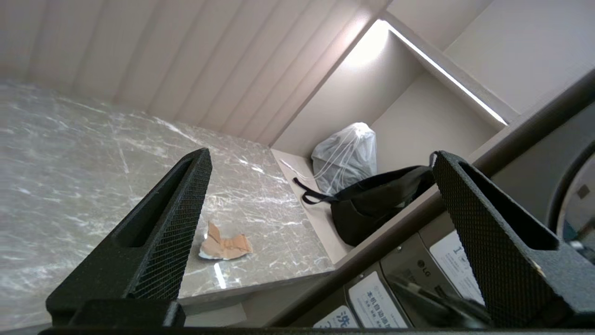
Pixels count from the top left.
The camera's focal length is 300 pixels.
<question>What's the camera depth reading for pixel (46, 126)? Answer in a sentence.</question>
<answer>I'd say 55.4 cm.</answer>
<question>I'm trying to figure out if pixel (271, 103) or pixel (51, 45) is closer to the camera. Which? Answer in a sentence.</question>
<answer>The nearer one is pixel (51, 45).</answer>
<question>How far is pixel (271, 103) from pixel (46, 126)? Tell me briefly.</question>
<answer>Around 56.3 cm.</answer>
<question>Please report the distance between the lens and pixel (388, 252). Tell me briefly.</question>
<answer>Around 75.8 cm.</answer>
